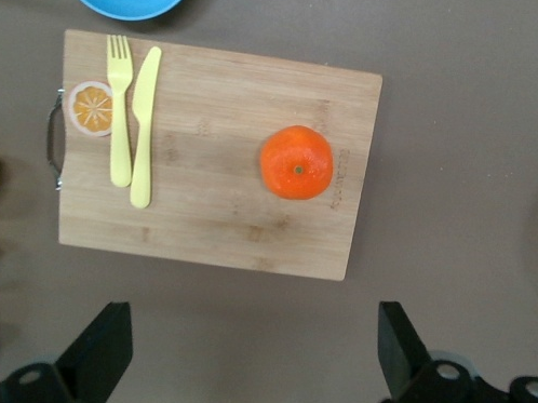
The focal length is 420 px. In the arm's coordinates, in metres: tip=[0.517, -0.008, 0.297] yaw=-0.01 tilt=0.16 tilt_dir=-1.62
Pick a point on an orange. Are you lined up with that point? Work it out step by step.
Orange: pixel (296, 161)
Where the gripper would land: (272, 156)
Error right in the picture ≈ 0.022 m
Error up in the picture ≈ -0.004 m
Picture right, in the arm's axes = (cos(yaw), sin(yaw)) = (cos(-0.01), sin(-0.01)) = (1.000, -0.010)
Picture up, in the arm's axes = (-sin(yaw), cos(yaw)) = (0.010, 1.000)
Move = error right × picture right + error up × picture up = 0.022 × (1.000, -0.010) + (-0.004) × (0.010, 1.000) = (0.022, -0.004) m
Goal = tip + move = (0.517, -0.008) + (0.022, -0.004) = (0.539, -0.012) m
Distance to move = √(0.022² + (-0.004)²) = 0.022 m
Lined up (within 0.02 m)? 0.022 ≥ 0.02, so no
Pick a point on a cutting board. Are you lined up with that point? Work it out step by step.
Cutting board: pixel (212, 213)
Where the gripper would land: (272, 156)
Error right in the picture ≈ -0.070 m
Error up in the picture ≈ -0.078 m
Picture right, in the arm's axes = (cos(yaw), sin(yaw)) = (cos(-0.01), sin(-0.01)) = (1.000, -0.010)
Picture up, in the arm's axes = (-sin(yaw), cos(yaw)) = (0.010, 1.000)
Move = error right × picture right + error up × picture up = -0.070 × (1.000, -0.010) + (-0.078) × (0.010, 1.000) = (-0.071, -0.077) m
Goal = tip + move = (0.517, -0.008) + (-0.071, -0.077) = (0.446, -0.085) m
Distance to move = √((-0.071)² + (-0.077)²) = 0.105 m
Lined up (within 0.02 m)? 0.105 ≥ 0.02, so no
